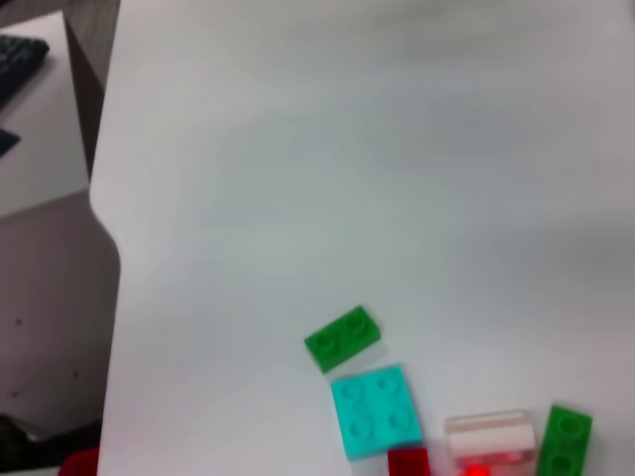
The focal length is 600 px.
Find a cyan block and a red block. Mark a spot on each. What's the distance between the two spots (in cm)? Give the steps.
Cyan block: at (378, 420), depth ≈ 24.2 cm
Red block: at (407, 461), depth ≈ 23.4 cm
Difference across the image ≈ 1.6 cm
Depth difference = 24.2 - 23.4 = 0.8 cm
Distance = sqrt(difference across the image^2 + depth difference^2) = sqrt(1.6^2 + 0.8^2) = 1.8 cm
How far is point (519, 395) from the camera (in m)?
0.25
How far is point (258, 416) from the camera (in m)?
0.26
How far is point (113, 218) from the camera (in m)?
0.34
